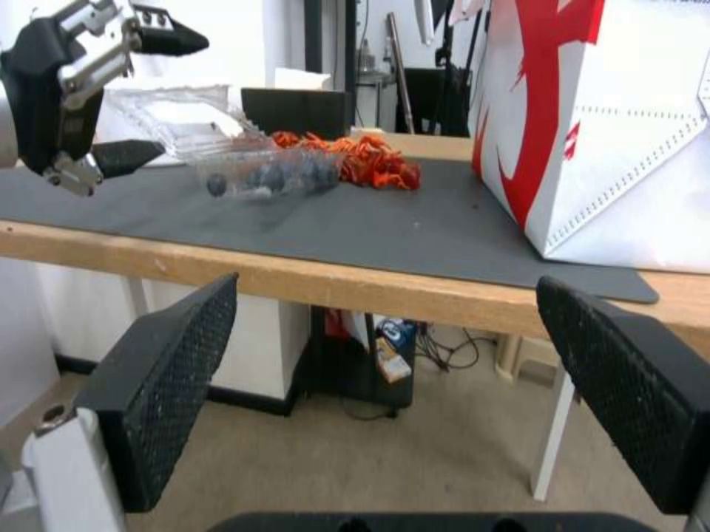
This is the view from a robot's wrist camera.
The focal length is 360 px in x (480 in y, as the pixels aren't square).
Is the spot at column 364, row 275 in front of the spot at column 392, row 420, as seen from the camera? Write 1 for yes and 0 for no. 1
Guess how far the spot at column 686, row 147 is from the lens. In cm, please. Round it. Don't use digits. twenty-eight centimetres
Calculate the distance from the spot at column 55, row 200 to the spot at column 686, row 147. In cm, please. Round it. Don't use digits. sixty-three centimetres
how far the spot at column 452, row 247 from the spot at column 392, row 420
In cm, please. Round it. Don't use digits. one hundred two centimetres
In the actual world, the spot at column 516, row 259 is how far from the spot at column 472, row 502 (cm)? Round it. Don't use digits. ninety centimetres
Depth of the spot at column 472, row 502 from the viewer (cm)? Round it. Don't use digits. one hundred four centimetres
